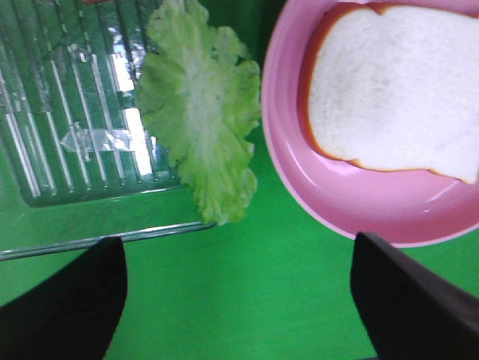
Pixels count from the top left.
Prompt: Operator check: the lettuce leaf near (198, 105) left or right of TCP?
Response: left

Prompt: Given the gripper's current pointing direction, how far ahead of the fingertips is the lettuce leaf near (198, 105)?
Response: approx. 84 mm

